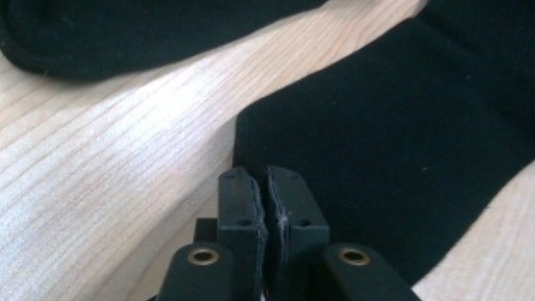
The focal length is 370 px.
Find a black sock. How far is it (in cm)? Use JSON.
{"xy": [407, 130], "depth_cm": 14.5}
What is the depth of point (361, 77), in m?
0.155
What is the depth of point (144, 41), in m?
0.136
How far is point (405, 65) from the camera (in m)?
0.166
